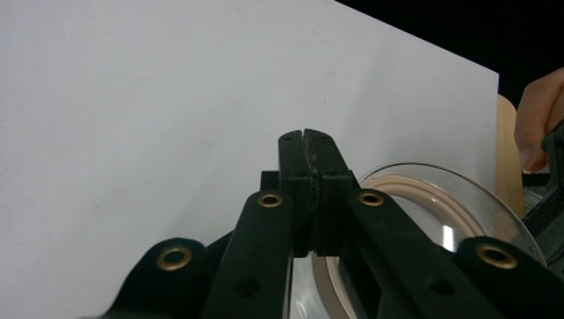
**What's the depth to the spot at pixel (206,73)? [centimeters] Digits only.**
27.4

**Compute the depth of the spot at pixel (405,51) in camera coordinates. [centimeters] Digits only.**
35.3

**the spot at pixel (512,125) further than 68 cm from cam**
no

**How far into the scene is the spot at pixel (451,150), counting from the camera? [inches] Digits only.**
11.3

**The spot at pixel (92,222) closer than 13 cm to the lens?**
no

